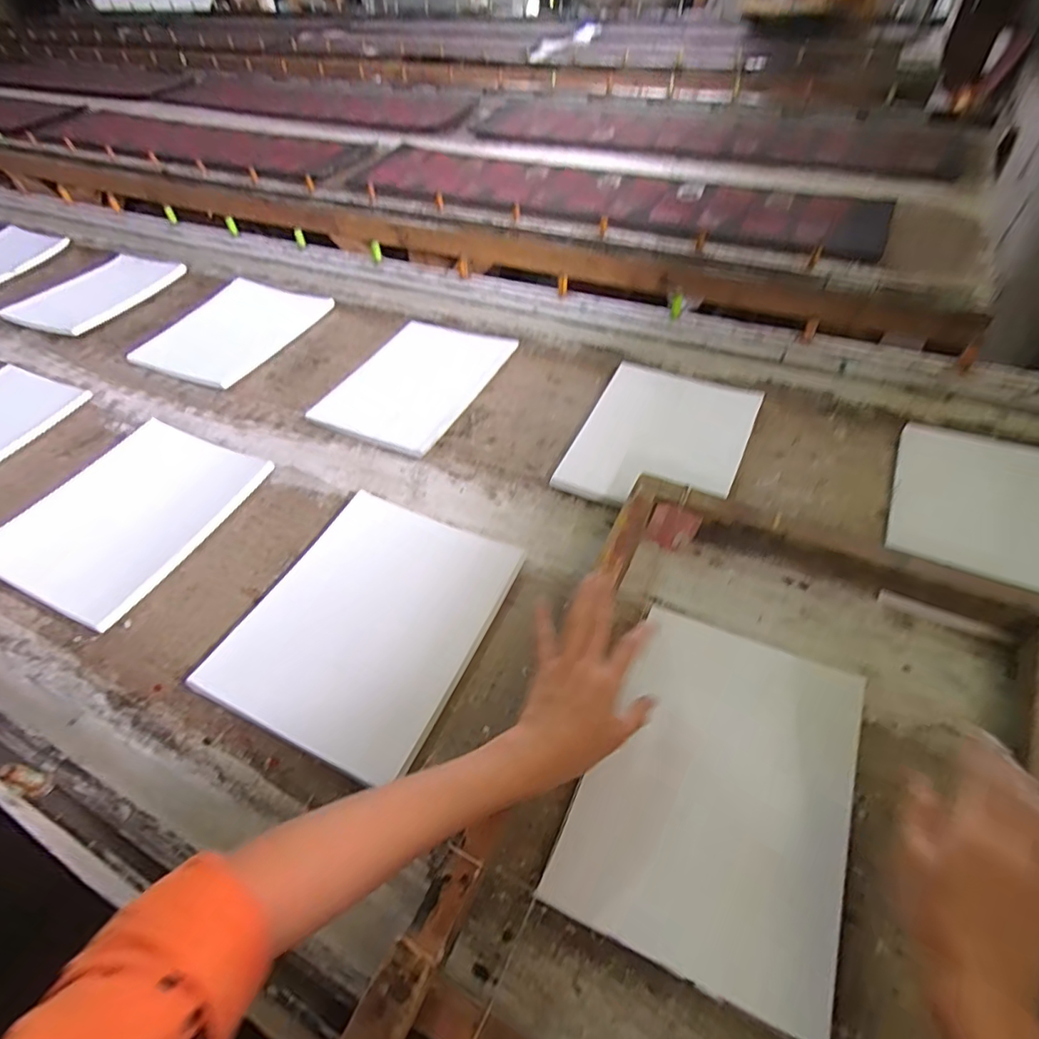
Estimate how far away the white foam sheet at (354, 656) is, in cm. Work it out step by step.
Edge pixels: (417, 513), (288, 742)
Physical size ≈ 27.7 cm
Apparent size = √((417 - 288)² + (742 - 513)²) = 263 px
Focal length ≈ 550 px
Distance = focal length × physical size / apparent size = 550 × 27.7 / 263 = 57.9 cm
